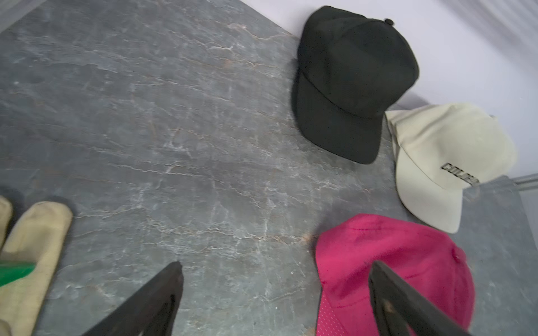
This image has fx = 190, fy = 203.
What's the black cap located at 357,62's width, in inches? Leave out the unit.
6.7
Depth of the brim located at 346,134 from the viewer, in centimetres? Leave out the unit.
31.1
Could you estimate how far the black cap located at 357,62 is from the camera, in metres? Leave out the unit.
0.281
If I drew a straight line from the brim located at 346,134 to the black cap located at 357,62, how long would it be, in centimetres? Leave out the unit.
10.1
